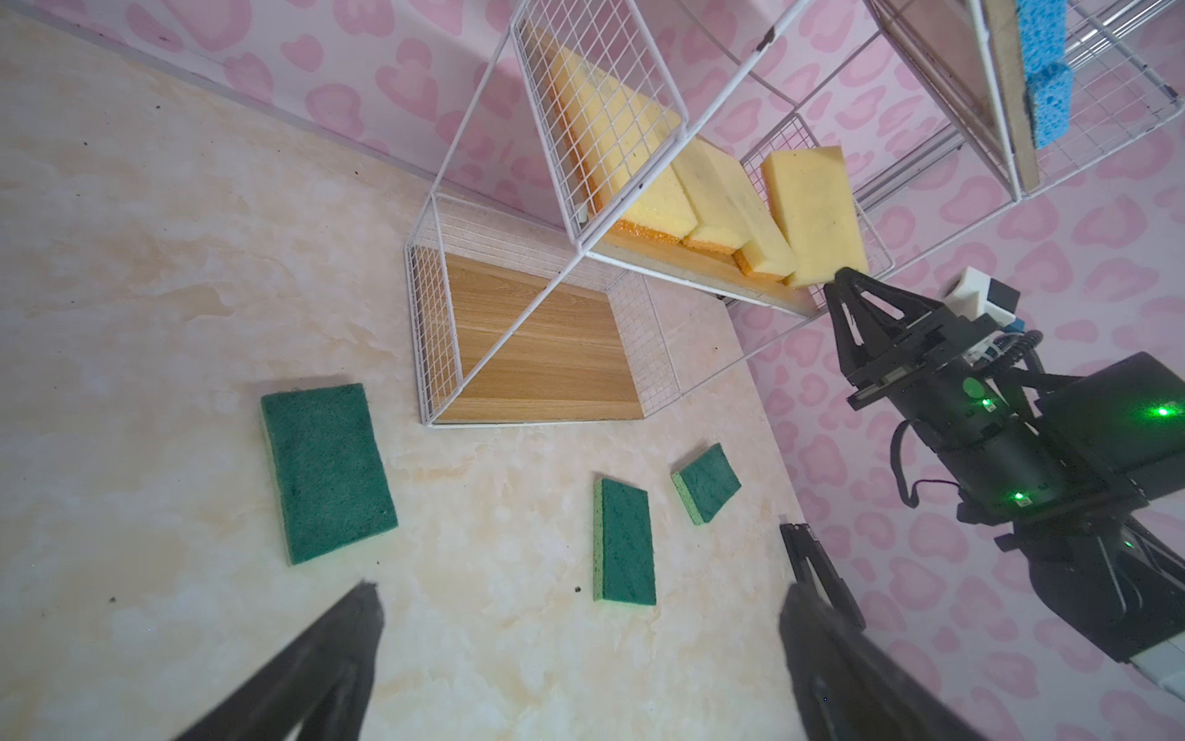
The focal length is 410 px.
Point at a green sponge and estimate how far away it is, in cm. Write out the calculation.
Position in the image: (335, 495)
Edges: (314, 389), (345, 544)
Span in pixels = sqrt((345 - 314)^2 + (544 - 389)^2) = 158 px
Physical span: about 11.1 cm
Distance from the camera = focal length * physical span / span in pixels = 410 * 11.1 / 158 = 28.8 cm
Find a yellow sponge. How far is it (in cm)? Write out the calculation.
Position in the image: (808, 186)
Edges: (799, 149), (829, 281)
Span in pixels = sqrt((829 - 799)^2 + (281 - 149)^2) = 135 px
Physical span: about 11.9 cm
Distance from the camera = focal length * physical span / span in pixels = 410 * 11.9 / 135 = 36.1 cm
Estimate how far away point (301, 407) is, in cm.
31.0
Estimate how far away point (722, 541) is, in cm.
57.5
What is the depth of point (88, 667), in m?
0.218
